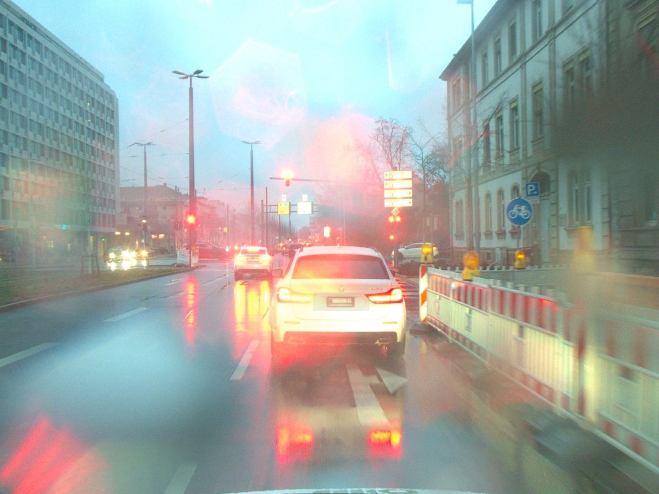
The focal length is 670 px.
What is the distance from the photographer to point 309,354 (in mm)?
7923

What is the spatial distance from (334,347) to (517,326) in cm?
221

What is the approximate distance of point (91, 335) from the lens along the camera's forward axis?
11068 mm

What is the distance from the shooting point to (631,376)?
461 centimetres

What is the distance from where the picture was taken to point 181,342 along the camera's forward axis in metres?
10.4

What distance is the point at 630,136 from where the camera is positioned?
64.8 feet

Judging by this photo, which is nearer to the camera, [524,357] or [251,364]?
[524,357]

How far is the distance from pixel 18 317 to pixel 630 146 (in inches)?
671

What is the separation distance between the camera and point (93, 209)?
31174 mm

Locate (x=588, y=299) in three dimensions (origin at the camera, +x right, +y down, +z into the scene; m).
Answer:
(1.95, 0.38, 5.01)

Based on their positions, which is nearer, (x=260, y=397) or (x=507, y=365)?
(x=507, y=365)

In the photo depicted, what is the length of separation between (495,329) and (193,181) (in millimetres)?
38487

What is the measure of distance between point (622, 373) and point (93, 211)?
97.1 feet

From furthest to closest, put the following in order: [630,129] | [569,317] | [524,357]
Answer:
[630,129] > [524,357] > [569,317]

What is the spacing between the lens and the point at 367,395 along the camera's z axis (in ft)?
25.7

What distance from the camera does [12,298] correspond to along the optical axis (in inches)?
694

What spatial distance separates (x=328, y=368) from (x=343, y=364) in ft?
0.64

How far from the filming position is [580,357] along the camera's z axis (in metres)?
5.27

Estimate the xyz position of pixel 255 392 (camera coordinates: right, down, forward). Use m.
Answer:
(-0.87, 1.63, 7.86)

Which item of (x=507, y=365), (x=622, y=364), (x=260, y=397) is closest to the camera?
(x=622, y=364)

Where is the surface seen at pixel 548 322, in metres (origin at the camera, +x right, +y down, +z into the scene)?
(2.00, 0.66, 6.07)

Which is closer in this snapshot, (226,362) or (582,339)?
(582,339)

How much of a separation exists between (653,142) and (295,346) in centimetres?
1472
